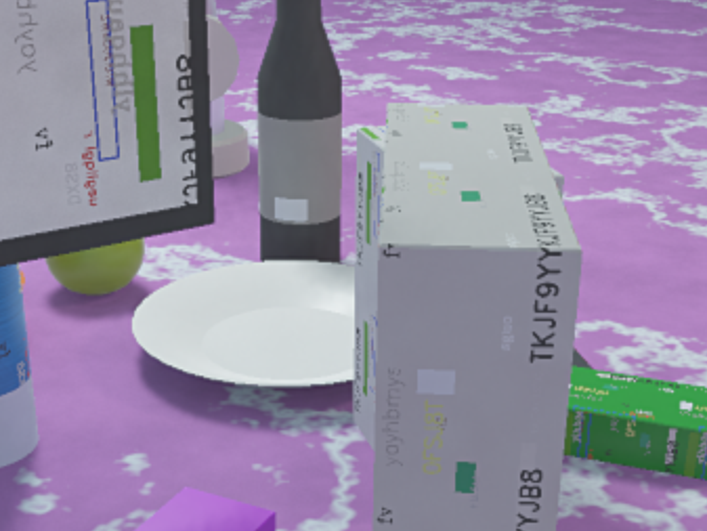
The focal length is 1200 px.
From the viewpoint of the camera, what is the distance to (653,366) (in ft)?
2.438

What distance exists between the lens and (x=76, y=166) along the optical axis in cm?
50.0

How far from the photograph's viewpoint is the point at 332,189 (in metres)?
0.866

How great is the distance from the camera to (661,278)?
2.898 feet

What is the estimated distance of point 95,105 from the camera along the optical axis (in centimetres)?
49.7

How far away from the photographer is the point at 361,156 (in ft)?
1.998
